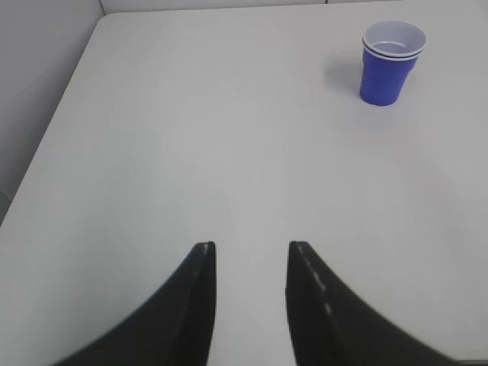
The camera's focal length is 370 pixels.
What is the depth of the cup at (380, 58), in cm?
43.5
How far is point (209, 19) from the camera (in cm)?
65.2
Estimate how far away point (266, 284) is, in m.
0.354
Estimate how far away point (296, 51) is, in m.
0.582
